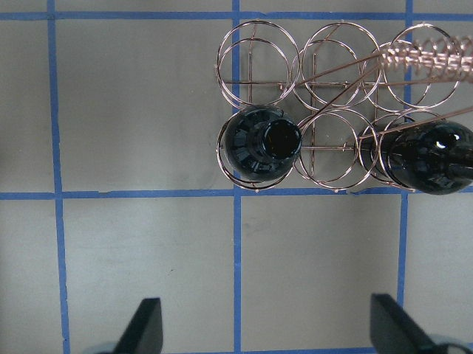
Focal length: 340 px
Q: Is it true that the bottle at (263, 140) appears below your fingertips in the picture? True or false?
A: False
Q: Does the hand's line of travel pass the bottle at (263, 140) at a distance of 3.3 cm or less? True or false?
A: False
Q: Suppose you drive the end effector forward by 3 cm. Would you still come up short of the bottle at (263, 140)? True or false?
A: True
